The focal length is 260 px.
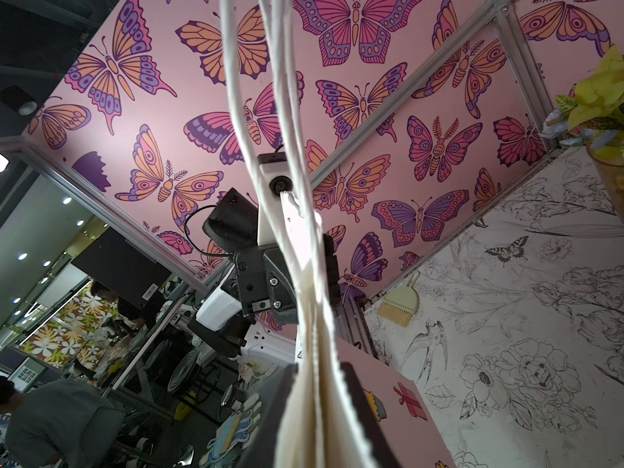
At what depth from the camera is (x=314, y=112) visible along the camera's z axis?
2.174 feet

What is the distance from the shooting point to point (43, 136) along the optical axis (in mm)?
638

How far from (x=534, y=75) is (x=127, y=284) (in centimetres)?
125.4

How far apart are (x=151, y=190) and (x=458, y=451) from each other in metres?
0.86

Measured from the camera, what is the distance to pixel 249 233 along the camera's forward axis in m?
0.31

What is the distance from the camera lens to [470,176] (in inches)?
29.83

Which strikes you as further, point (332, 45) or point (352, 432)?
point (332, 45)

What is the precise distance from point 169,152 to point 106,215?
23.2cm

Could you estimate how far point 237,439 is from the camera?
0.80m

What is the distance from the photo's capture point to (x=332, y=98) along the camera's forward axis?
65.2cm

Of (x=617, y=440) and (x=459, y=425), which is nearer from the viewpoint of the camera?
(x=617, y=440)

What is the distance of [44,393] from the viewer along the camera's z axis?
1.96 meters

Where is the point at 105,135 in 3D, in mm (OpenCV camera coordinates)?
(-502, -225, 649)

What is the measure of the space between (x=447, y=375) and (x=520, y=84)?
69.6cm

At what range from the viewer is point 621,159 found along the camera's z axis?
387mm

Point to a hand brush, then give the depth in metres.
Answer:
[399,303], 0.742 metres

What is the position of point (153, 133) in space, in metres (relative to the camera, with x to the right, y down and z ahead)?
(-0.393, -0.232, 0.657)

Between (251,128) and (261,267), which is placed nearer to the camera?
(261,267)
